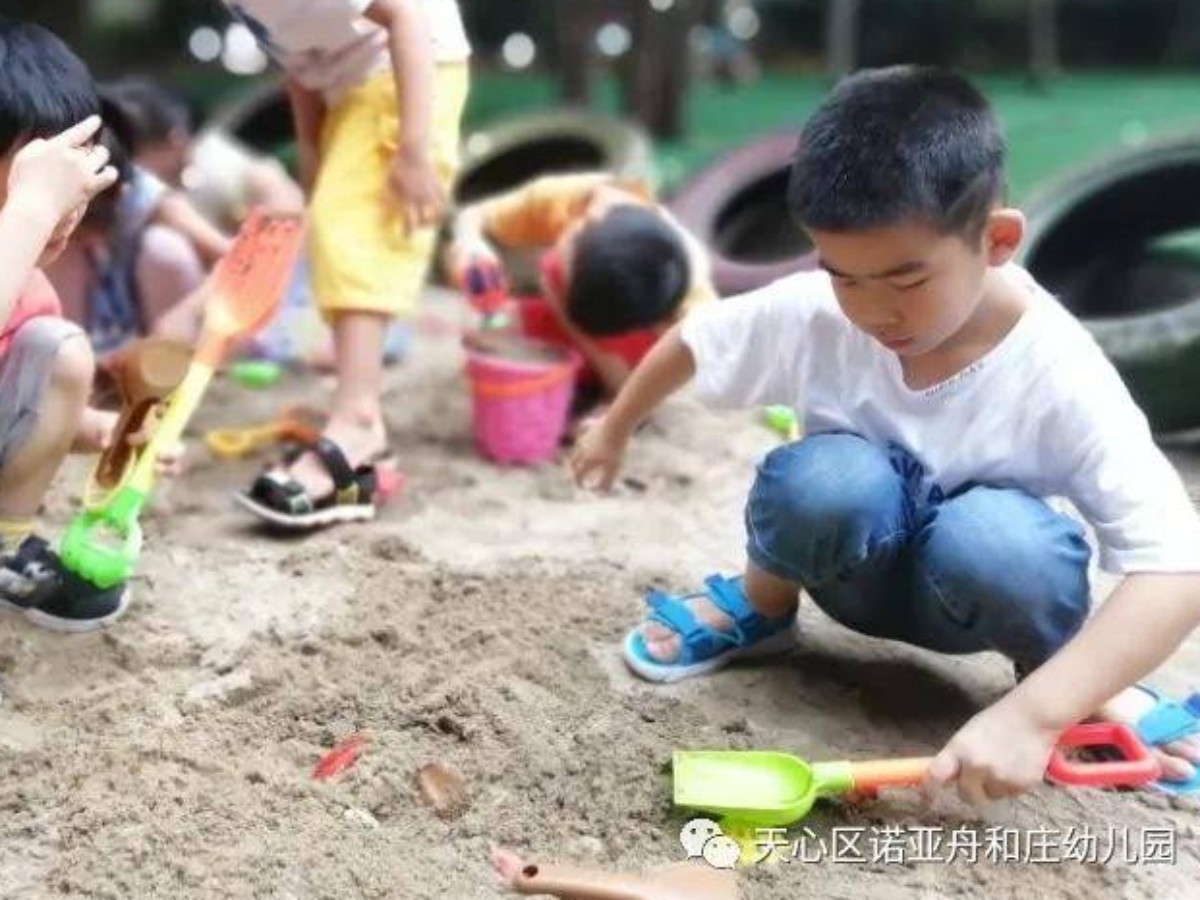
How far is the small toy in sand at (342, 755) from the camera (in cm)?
164.6
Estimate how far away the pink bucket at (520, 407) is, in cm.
272.9
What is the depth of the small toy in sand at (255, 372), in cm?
332.1
